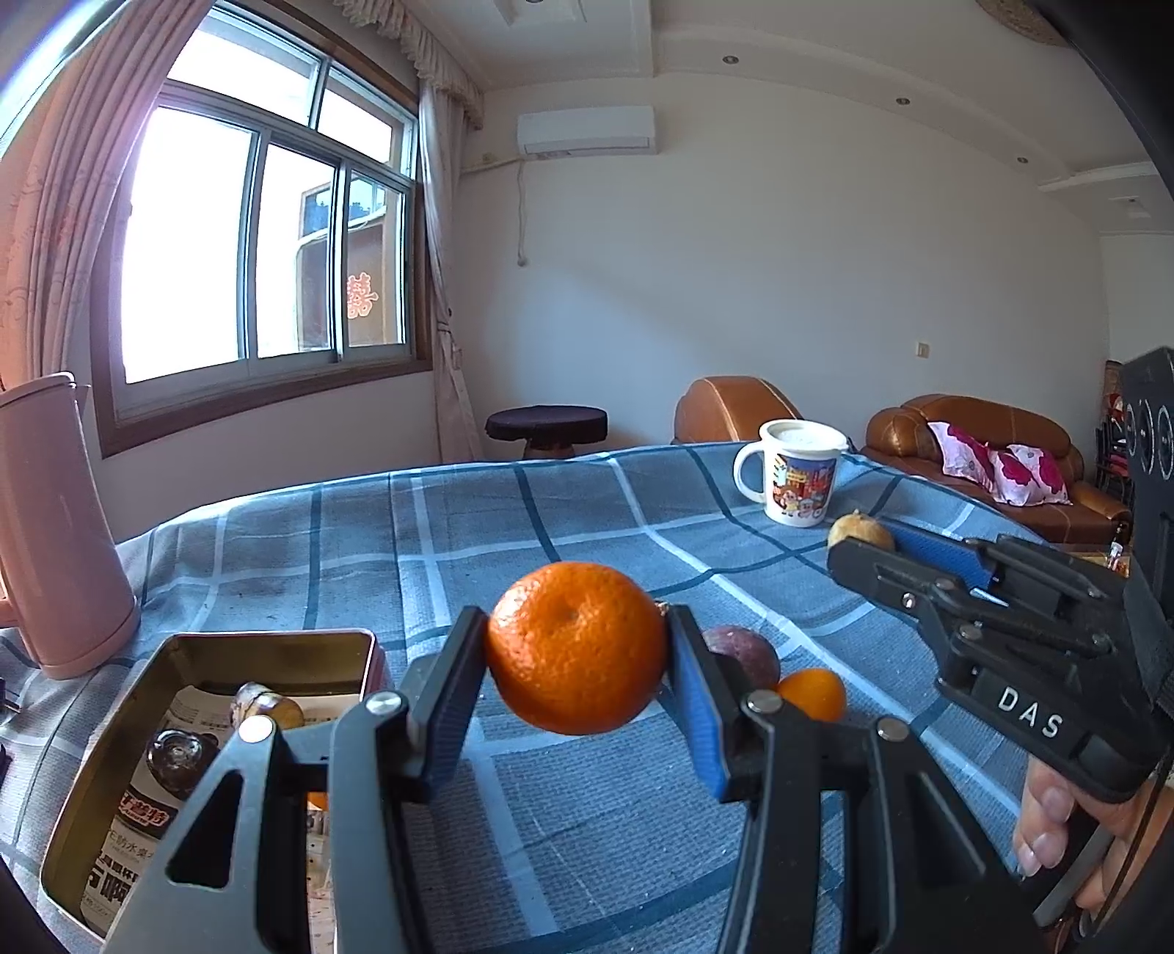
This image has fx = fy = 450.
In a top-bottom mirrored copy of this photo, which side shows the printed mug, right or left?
right
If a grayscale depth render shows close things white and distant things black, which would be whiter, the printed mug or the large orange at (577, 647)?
the large orange
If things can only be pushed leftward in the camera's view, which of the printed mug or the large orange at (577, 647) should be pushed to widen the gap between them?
the large orange
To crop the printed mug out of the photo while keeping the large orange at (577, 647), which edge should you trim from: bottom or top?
top
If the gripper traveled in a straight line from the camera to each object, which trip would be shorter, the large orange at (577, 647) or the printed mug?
the large orange
